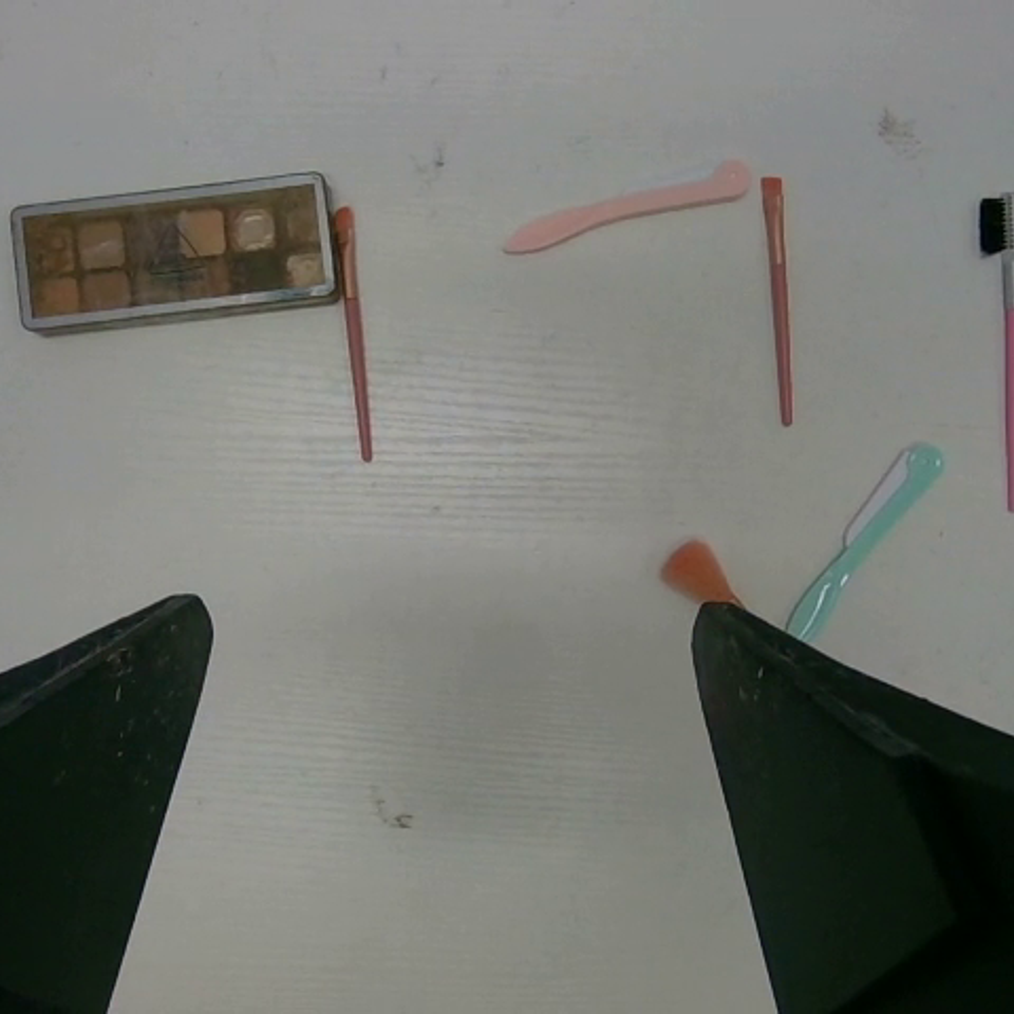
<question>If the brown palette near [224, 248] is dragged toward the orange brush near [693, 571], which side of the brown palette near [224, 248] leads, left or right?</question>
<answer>Right.</answer>
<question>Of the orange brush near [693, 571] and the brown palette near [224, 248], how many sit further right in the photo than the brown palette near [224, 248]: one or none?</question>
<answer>One.</answer>
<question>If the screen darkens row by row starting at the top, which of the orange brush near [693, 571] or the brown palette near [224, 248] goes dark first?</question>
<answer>The brown palette.</answer>
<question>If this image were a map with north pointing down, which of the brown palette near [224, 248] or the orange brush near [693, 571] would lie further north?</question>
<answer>The orange brush.</answer>
